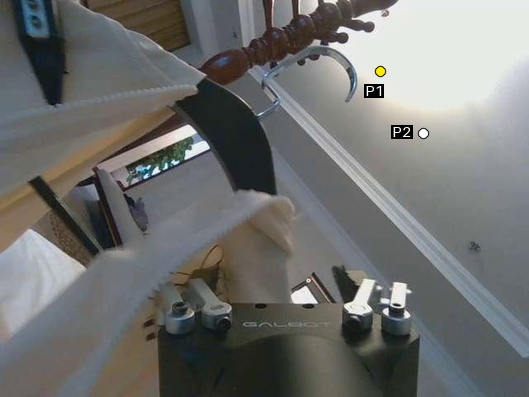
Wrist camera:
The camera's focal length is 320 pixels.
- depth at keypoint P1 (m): 2.34
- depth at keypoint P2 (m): 2.27
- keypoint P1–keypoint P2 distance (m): 0.55
